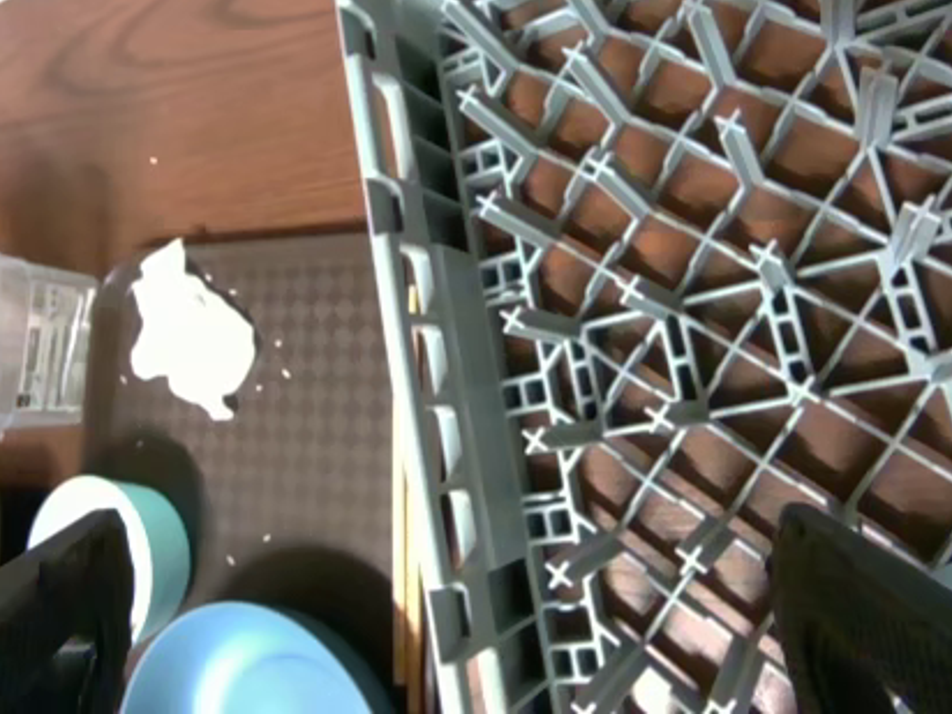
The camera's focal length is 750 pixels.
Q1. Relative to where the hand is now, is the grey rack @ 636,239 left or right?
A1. Right.

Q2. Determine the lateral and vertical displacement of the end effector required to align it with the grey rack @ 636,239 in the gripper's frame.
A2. Right 0.090 meters / down 0.064 meters.

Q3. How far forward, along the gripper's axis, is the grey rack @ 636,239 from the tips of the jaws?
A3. 0.294 meters.

